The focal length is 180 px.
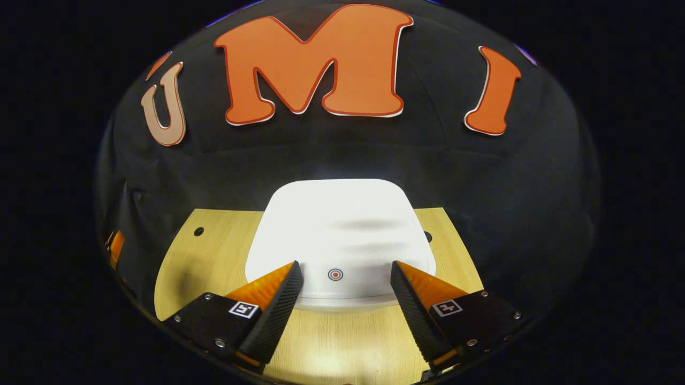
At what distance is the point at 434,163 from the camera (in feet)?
1.30

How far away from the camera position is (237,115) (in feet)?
0.86

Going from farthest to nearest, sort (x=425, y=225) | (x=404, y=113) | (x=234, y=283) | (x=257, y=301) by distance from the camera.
(x=425, y=225), (x=234, y=283), (x=404, y=113), (x=257, y=301)

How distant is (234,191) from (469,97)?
747 millimetres

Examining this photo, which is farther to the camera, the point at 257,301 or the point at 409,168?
the point at 409,168

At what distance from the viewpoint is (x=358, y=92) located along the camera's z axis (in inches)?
9.39

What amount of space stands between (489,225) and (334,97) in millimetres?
683

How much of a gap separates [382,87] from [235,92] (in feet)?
0.88

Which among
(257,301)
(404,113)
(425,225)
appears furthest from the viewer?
(425,225)

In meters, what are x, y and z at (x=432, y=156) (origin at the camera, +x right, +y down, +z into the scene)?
(0.222, -0.115, 0.377)

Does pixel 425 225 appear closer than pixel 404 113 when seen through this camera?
No

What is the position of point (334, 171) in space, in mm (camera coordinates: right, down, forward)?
(-23, -76, 443)

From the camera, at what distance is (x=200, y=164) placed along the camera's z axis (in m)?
0.41

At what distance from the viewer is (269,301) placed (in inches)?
3.11

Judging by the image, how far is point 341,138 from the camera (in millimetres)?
341

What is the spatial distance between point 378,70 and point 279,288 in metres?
0.34

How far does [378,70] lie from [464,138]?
0.879 feet

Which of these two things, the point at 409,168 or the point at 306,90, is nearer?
the point at 306,90

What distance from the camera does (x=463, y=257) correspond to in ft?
1.47

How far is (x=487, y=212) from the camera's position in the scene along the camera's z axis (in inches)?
17.92

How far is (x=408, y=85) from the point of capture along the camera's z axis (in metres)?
0.23

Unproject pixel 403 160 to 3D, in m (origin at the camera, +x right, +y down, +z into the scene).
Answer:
(0.148, -0.103, 0.396)

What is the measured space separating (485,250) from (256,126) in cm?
92.8
